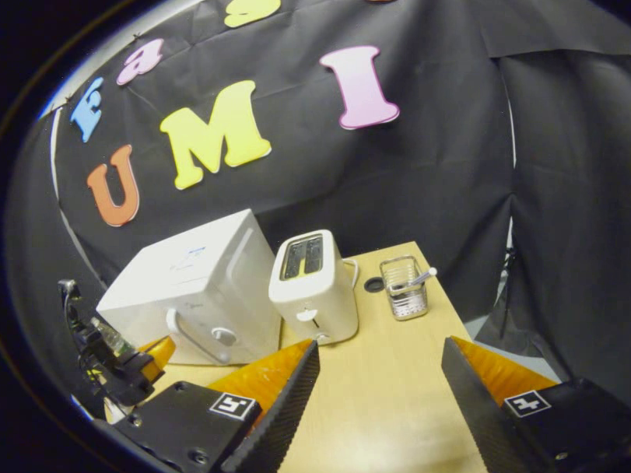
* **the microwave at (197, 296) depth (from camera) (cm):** 34
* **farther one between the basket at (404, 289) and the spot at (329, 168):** spot at (329, 168)
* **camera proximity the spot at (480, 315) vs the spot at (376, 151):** spot at (376, 151)
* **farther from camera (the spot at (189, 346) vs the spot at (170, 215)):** spot at (170, 215)
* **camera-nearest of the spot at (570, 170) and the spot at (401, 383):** spot at (401, 383)
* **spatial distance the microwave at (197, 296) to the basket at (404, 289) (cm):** 35
